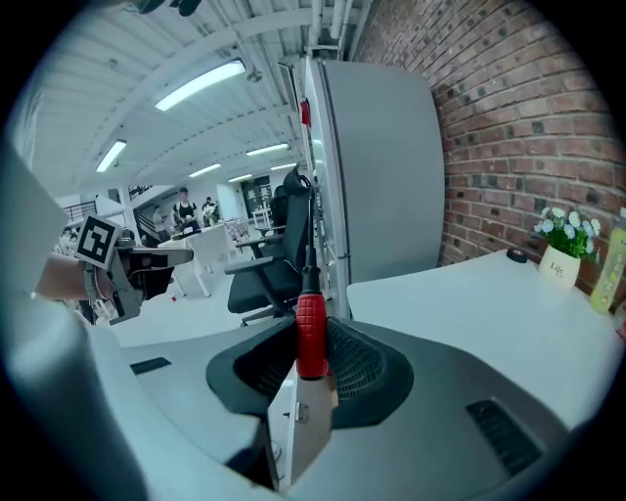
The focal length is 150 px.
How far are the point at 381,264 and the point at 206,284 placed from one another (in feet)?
7.67

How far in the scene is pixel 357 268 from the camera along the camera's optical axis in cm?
61.6

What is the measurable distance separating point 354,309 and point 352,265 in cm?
37.7

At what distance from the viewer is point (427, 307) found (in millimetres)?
212

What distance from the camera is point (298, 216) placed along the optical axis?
87.0 centimetres

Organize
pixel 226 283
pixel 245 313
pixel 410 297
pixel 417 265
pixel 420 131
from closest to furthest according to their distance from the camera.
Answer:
pixel 410 297 < pixel 420 131 < pixel 417 265 < pixel 245 313 < pixel 226 283

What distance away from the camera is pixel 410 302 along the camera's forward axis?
0.767 ft

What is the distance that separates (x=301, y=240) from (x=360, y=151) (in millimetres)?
515

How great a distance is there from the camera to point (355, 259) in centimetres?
60.3

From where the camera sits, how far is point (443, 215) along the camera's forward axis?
1.799 feet

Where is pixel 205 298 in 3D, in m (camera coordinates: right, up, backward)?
(-1.340, -0.634, -1.552)

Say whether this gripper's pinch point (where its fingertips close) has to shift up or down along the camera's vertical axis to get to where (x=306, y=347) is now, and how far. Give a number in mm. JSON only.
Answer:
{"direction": "down", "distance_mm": 20}

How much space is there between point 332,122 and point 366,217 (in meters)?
0.37

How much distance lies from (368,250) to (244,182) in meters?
4.03

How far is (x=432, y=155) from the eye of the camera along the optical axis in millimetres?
458

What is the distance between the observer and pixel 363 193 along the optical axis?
514mm

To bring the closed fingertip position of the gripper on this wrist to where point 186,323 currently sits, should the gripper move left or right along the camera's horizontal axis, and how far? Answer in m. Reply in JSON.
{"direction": "left", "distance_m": 1.313}

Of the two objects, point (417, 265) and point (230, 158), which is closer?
point (417, 265)

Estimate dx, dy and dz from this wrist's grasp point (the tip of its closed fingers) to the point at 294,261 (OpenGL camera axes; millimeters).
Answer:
(-100, -26, -738)

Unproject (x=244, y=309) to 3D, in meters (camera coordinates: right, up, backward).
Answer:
(-0.382, -0.339, -0.735)

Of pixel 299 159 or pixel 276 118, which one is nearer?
pixel 276 118

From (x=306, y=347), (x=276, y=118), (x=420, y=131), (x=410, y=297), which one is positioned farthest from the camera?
(x=276, y=118)

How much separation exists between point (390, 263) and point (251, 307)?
74.4 centimetres

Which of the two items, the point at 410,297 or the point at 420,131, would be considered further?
the point at 420,131

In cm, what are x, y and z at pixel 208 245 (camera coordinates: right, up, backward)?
(-131.3, 3.8, -163.1)

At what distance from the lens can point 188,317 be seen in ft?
4.06

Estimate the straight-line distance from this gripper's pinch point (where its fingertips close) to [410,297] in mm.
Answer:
239
